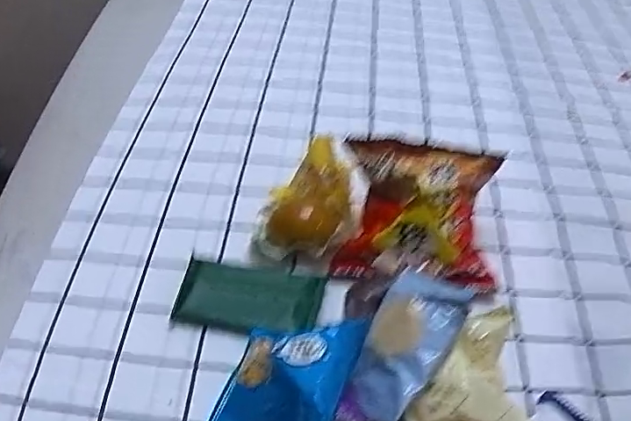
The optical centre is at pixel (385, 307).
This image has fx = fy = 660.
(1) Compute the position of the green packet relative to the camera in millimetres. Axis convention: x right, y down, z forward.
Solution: (-81, 4, 384)
